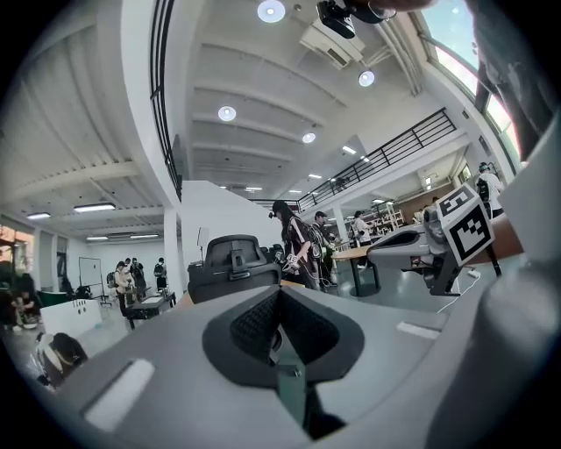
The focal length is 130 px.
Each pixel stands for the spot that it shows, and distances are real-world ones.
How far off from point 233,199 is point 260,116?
350.4cm

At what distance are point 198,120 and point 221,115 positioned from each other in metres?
1.86

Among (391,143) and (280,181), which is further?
(280,181)

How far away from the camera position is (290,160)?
6979mm

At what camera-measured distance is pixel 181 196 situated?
339.4 cm

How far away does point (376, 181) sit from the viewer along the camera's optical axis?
3783 mm

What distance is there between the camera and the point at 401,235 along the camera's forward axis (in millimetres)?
177

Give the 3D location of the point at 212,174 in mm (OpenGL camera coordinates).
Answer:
(-3749, 2631, -6617)

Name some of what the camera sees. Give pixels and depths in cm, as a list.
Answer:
- chair (233,263): 58.1 cm

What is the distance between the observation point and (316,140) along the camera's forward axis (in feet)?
19.39

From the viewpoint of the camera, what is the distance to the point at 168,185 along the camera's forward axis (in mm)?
2068

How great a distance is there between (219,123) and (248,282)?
591.3cm

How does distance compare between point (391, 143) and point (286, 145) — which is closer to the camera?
point (391, 143)

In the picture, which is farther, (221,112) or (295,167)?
(295,167)

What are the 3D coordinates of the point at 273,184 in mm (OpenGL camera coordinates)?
(-433, 2501, -8723)

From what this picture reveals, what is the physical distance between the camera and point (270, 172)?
7.66 m

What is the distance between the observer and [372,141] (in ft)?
12.97

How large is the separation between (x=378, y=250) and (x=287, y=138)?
6727 mm
